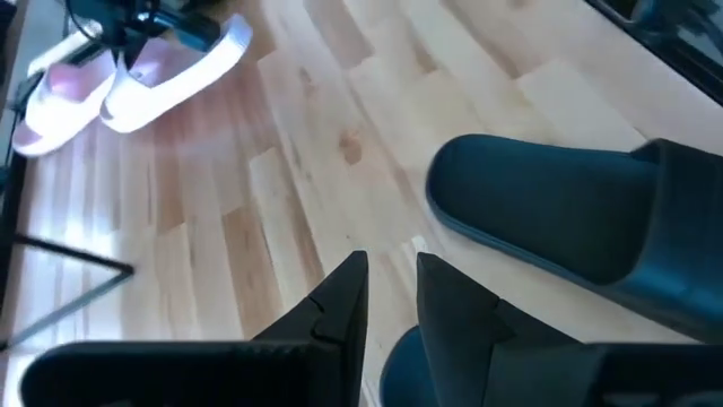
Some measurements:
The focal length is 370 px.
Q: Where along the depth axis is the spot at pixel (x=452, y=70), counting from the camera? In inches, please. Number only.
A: 13.8
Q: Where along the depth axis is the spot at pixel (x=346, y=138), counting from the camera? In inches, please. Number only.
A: 14.4
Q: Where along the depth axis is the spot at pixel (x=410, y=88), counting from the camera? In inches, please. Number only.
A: 14.2
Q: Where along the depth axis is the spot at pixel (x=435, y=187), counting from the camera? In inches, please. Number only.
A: 10.7
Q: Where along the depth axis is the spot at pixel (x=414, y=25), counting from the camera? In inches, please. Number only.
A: 15.5
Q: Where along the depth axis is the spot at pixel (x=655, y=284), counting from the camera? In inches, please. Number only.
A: 7.0
